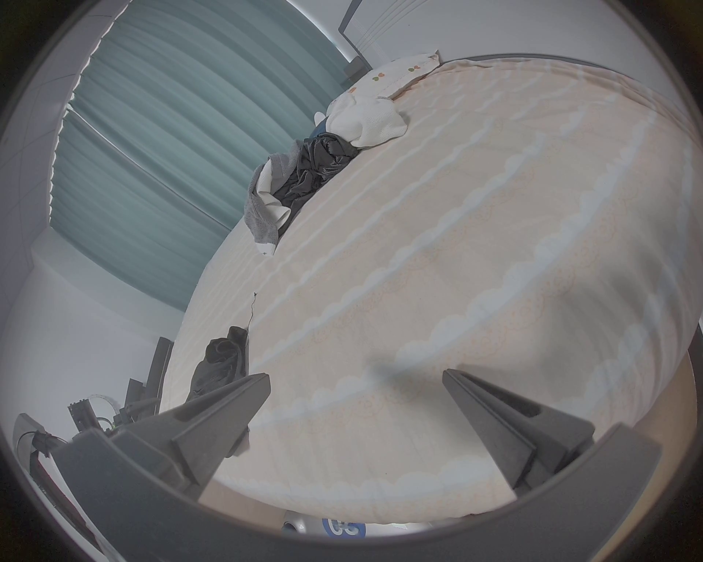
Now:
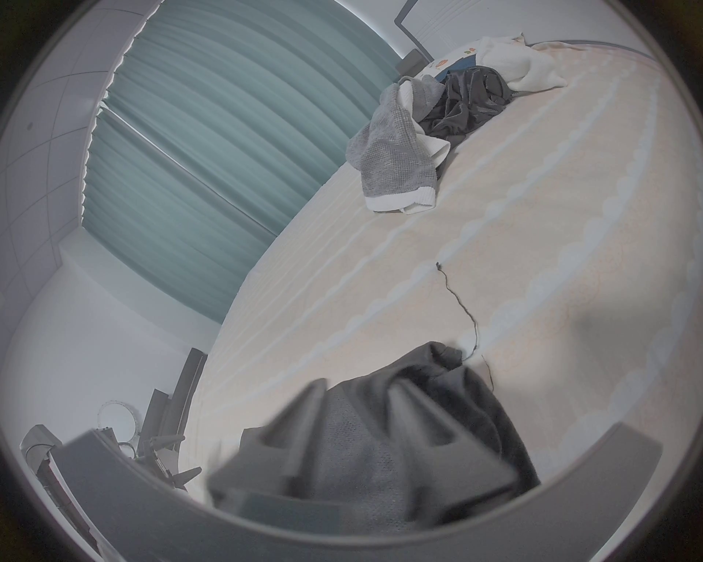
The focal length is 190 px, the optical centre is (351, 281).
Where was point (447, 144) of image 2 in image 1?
[288, 210]
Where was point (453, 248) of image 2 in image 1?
[262, 285]
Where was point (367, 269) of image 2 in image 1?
[243, 288]
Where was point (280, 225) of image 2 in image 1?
[231, 222]
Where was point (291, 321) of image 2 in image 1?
[218, 313]
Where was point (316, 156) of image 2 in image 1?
[265, 157]
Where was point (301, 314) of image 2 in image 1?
[221, 309]
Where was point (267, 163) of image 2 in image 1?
[220, 164]
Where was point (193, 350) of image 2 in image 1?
[161, 339]
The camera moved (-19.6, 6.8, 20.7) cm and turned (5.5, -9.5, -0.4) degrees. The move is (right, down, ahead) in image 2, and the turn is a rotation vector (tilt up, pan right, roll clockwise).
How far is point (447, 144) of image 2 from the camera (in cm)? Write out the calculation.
Match in image 1: (288, 210)
Lens distortion: too large to triangulate
Depth by eye ≈ 20.1 cm
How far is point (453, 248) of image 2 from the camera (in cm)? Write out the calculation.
Match in image 1: (262, 285)
Lens distortion: too large to triangulate
Depth by eye ≈ 14.9 cm
